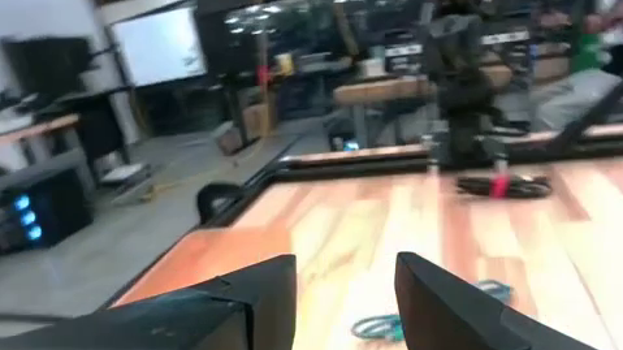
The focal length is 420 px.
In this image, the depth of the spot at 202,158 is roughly 502.3 centimeters.
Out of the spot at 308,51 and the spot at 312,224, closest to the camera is the spot at 312,224.
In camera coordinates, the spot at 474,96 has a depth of 67.7 centimeters.
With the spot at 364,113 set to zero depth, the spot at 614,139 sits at -160.7 centimeters.
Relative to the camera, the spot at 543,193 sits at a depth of 56.8 centimeters.
